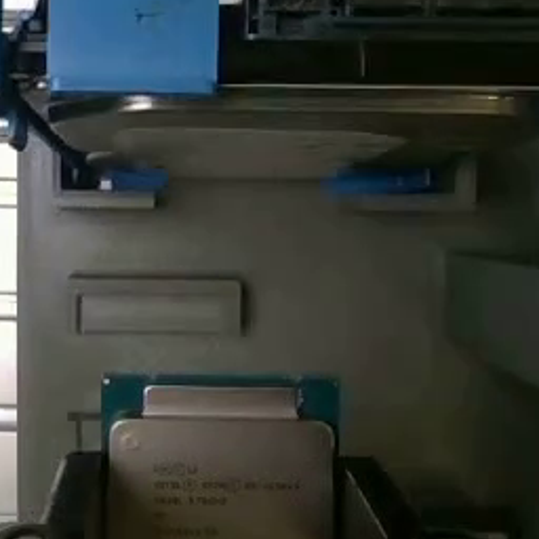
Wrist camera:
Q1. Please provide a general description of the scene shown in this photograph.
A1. A computer processor with a metal lid is at the bottom of the view, between dark gripper parts. Behind it is a grey surface with raised rectangular features. Along the top are a metallic object, several blue parts and some dark equipment.

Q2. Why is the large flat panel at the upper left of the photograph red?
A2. The panel at the upper left is blue, not red.

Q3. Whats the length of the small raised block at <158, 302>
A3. 5.6 cm

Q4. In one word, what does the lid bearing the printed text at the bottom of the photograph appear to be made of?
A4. Metal

